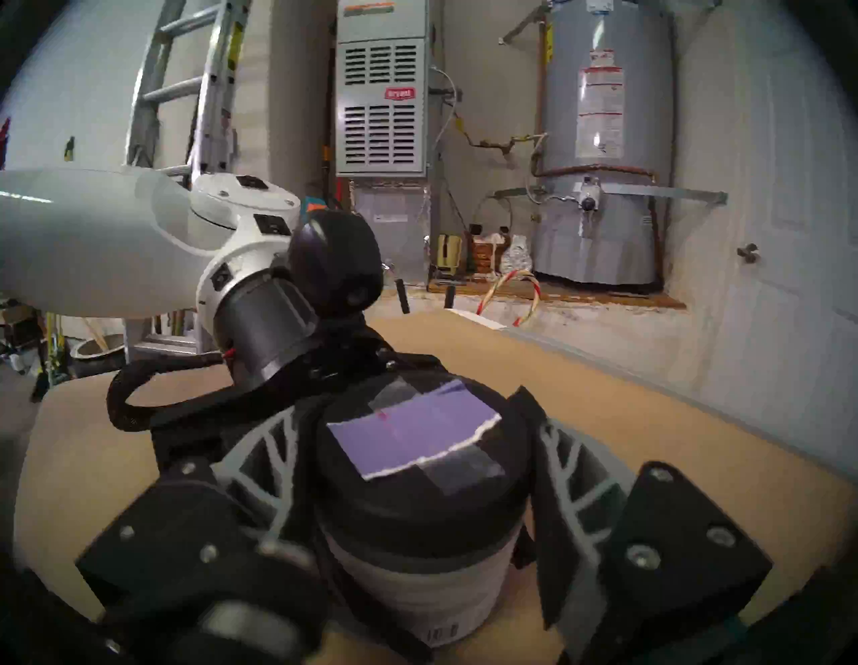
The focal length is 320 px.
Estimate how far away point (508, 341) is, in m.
0.37
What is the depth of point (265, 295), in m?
0.14
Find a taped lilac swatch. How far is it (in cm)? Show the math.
Location: (414, 430)
Edge pixels: (346, 454), (488, 405)
Apparent span = √((488 - 346)² + (454 - 405)²) = 150 px
Physical span ≈ 4.7 cm
Depth = focal length · physical span / apparent span = 320 · 4.7 / 150 = 10.0 cm
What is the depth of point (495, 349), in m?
0.35
